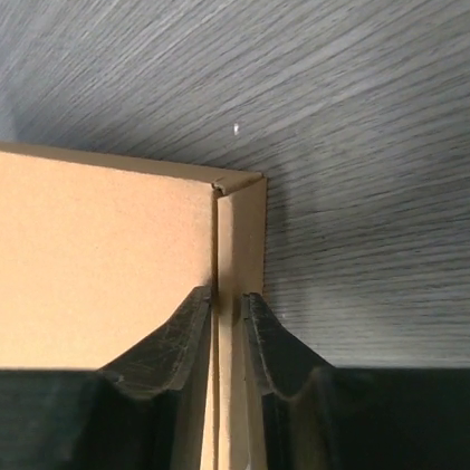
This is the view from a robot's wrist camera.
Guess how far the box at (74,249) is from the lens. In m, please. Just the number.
0.179
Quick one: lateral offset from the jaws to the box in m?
0.063 left
